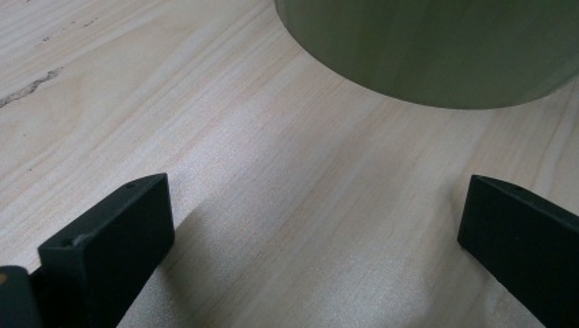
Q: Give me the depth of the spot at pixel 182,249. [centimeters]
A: 9.6 cm.
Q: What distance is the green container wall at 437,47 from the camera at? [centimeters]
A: 9.8 cm.
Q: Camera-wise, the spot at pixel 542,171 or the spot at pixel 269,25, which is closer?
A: The spot at pixel 542,171.
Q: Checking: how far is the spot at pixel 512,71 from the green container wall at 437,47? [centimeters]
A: 3.0 cm.
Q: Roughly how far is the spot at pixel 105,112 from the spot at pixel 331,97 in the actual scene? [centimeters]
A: 9.3 cm.
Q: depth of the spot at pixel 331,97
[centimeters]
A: 12.4 cm.
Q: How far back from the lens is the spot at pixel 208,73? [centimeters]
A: 13.0 cm.
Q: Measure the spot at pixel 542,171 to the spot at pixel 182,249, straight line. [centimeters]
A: 13.3 cm.
